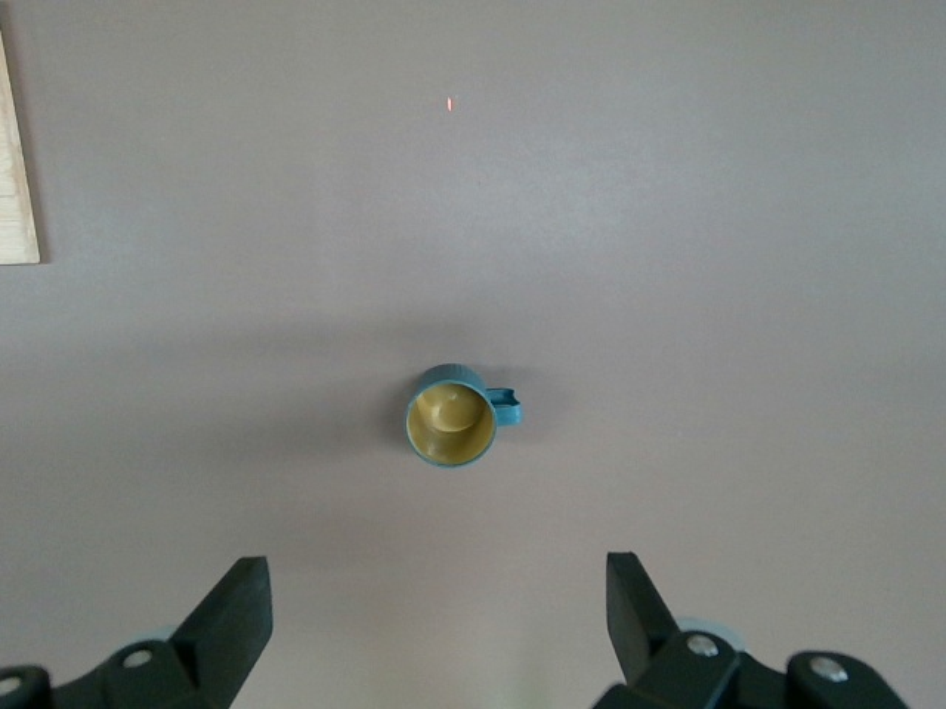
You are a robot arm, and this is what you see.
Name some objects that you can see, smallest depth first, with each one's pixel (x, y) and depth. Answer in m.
light wooden board: [18, 234], 0.561 m
blue mug: [453, 418], 0.600 m

